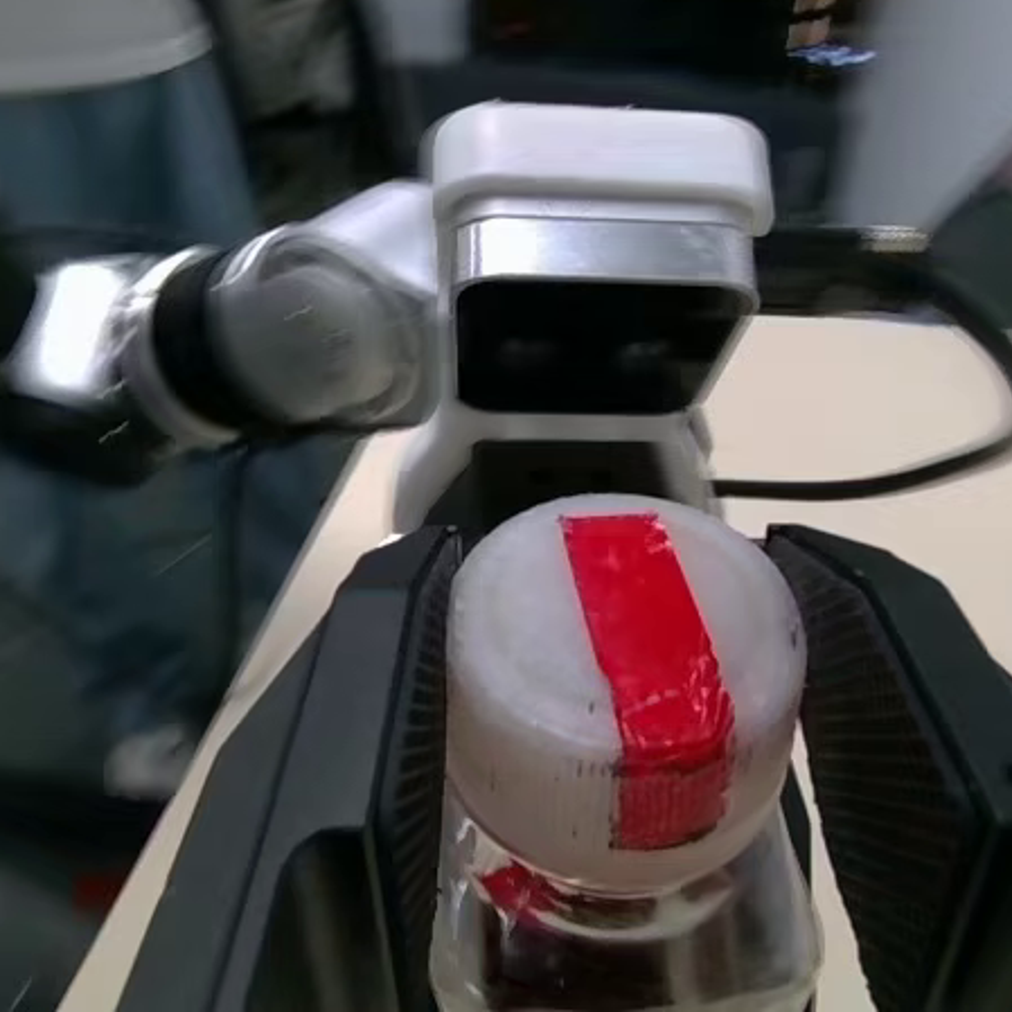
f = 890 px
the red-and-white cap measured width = 3.3 cm.
